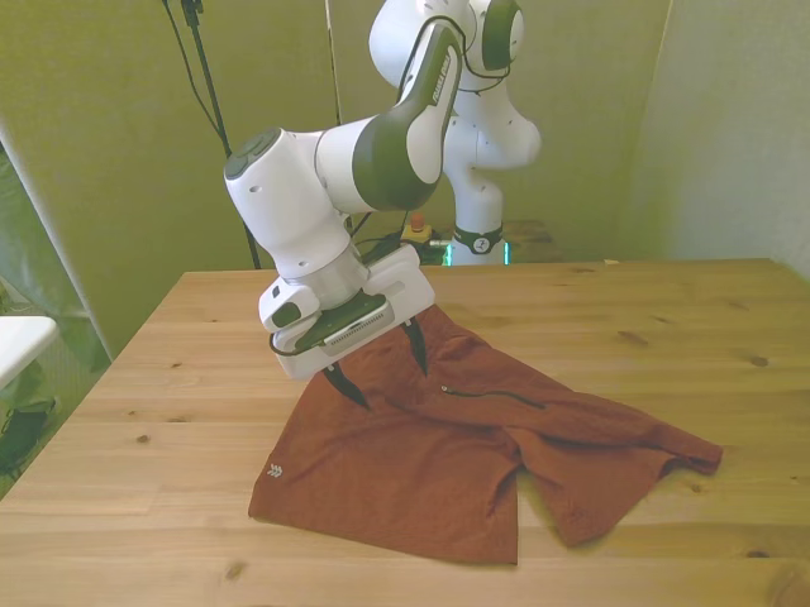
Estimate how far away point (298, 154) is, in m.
0.479
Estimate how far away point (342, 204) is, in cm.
53.1
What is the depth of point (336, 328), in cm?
57.3
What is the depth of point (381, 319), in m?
0.587
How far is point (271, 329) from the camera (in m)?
0.534
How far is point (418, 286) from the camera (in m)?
0.583
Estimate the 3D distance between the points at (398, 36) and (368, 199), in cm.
23.1
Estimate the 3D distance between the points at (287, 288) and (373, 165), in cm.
16.5
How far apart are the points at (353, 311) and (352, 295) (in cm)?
2.9
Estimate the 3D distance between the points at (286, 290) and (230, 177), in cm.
13.0
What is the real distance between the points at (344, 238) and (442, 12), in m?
0.333
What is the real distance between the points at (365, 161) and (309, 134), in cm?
9.0
